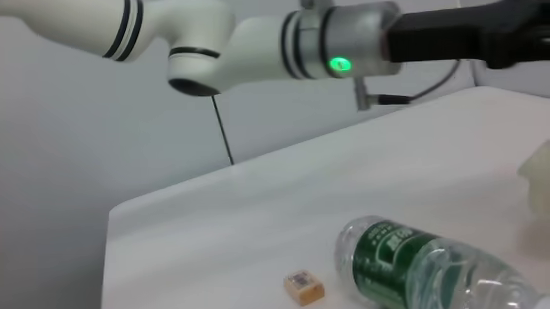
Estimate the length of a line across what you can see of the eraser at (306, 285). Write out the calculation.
Actual size ≈ 2.7 cm
Endpoints: (289, 294), (318, 280)
Size in pixels = √((318 - 289)² + (294 - 280)²) = 32 px
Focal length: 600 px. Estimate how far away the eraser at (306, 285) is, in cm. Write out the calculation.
Distance = focal length · actual size / size in pixels = 600 · 2.7 / 32 = 50.6 cm
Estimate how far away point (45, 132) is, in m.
0.85
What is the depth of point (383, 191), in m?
0.66
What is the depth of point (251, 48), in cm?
54.5
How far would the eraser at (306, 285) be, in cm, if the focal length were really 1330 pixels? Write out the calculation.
Distance = focal length · actual size / size in pixels = 1330 · 2.7 / 32 = 112.2 cm
